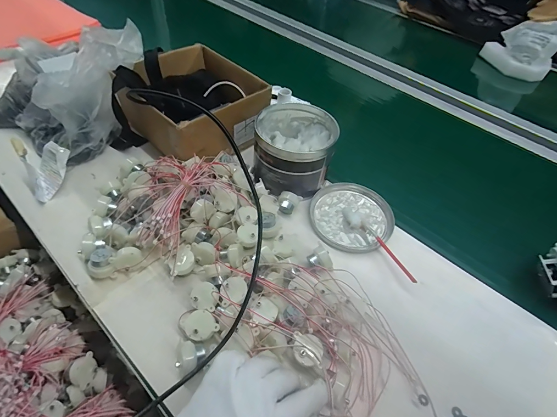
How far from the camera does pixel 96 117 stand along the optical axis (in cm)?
49.0

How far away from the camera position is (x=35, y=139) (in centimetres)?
52.0

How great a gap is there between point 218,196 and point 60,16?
89.8 centimetres

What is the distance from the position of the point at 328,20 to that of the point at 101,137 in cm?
125.3

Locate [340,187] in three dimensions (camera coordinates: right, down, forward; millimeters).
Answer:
(105, -35, 521)

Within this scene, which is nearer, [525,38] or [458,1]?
[525,38]

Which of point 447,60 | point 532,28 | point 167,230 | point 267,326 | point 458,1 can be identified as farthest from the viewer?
point 447,60

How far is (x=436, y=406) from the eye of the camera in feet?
1.082

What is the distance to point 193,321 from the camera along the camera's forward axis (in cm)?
34.2

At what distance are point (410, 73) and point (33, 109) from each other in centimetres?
82.3

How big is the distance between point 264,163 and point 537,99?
3.645ft

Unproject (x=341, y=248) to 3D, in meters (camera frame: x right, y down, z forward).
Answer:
(0.093, 0.058, 0.451)

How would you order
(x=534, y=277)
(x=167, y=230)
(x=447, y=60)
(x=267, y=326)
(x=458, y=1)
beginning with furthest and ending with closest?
(x=447, y=60) → (x=458, y=1) → (x=534, y=277) → (x=167, y=230) → (x=267, y=326)

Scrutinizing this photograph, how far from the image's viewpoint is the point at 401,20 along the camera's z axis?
3.808 ft

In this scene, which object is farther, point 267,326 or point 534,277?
point 534,277

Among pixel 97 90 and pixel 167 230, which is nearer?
pixel 167 230

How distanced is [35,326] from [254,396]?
357 millimetres

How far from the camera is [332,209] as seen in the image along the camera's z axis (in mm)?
496

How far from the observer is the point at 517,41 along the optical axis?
0.837m

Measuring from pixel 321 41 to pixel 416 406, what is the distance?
0.892 meters

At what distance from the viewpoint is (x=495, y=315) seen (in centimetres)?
40.0

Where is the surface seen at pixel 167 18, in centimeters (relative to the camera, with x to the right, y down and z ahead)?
(-48.4, -82.8, 134.0)

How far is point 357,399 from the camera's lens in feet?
1.075
